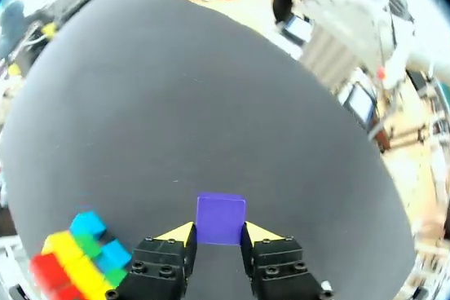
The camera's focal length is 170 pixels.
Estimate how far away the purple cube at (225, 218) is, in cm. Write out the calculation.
True size ~ 3.2 cm
Edges: (196, 217), (244, 220)
Apparent size = sqrt((244 - 196)**2 + (220 - 217)**2) = 48 px
Depth = focal length * true size / apparent size = 170 * 3.2 / 48 = 11.3 cm
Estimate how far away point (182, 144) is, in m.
0.178
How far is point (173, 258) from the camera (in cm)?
7.3
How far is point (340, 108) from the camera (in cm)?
17.8
